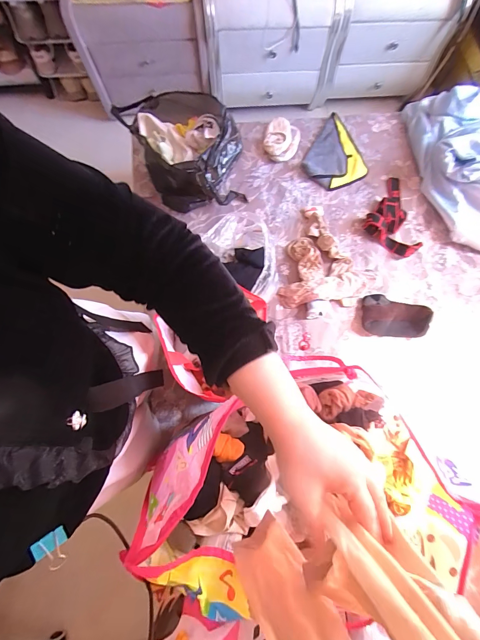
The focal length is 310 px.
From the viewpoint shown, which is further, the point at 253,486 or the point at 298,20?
the point at 298,20

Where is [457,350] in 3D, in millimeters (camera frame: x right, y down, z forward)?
(638, 87, 878)

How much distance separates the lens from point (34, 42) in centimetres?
122.4

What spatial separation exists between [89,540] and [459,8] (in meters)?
2.447

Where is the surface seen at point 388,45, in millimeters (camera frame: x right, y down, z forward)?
(620, -1147, 1220)

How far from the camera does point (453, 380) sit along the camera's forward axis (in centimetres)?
86.1

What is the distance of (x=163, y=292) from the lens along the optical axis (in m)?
0.316

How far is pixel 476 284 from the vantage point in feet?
3.010

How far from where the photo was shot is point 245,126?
3.373 feet

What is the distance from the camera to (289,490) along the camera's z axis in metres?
0.270

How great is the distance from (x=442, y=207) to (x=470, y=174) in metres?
0.110

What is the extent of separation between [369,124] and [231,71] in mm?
649

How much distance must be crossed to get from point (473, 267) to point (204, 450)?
977 millimetres

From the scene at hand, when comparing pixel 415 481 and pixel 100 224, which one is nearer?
pixel 100 224

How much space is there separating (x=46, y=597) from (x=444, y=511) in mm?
1263

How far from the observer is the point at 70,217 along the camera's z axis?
0.267 meters

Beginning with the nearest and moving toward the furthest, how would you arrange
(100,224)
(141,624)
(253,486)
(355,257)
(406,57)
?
(100,224) → (253,486) → (355,257) → (141,624) → (406,57)

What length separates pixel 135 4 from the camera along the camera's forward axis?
115.6cm

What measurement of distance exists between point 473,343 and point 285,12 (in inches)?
51.77

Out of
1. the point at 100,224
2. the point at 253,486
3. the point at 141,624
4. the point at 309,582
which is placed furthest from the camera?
the point at 141,624

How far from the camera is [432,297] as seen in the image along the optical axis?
91.1cm

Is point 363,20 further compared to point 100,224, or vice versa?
point 363,20

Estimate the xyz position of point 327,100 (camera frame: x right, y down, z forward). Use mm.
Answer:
(420, -1053, 1433)
